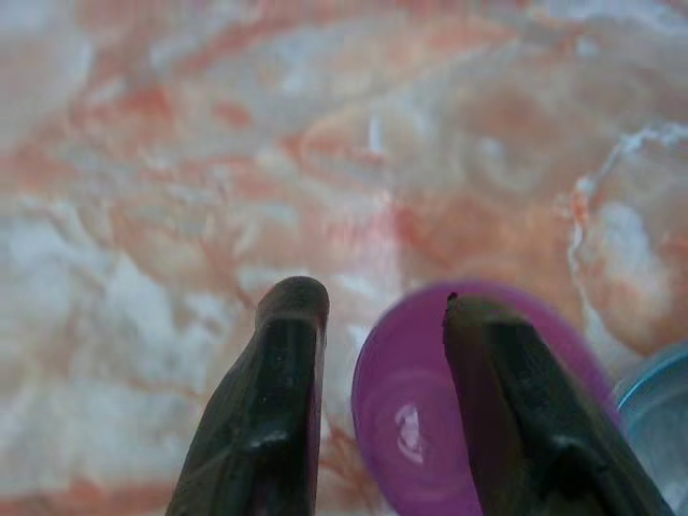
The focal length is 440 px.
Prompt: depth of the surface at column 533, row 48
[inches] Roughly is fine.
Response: 13 inches.

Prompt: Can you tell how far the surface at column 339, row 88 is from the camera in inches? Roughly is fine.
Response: 12 inches.

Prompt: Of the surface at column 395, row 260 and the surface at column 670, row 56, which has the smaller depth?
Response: The surface at column 395, row 260.

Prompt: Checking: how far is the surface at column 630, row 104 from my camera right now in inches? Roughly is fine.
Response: 12 inches.

